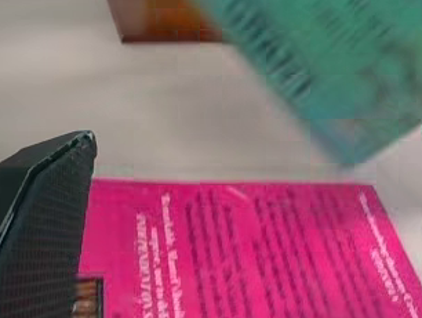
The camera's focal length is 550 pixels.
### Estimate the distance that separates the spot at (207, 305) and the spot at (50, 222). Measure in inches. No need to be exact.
~7 inches

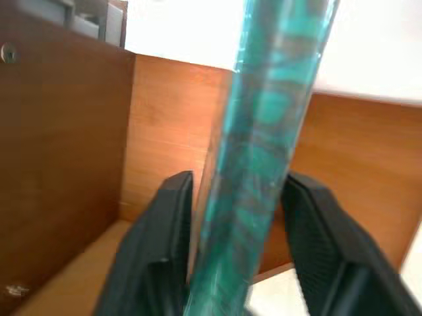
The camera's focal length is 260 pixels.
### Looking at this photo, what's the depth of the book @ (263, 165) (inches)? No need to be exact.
~3 inches

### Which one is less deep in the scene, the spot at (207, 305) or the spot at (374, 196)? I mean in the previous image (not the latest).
the spot at (207, 305)

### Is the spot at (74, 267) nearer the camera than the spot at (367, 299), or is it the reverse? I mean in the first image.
the spot at (74, 267)

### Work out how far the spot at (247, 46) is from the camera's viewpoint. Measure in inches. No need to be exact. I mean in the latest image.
~3 inches

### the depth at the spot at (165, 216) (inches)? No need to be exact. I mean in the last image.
~3 inches

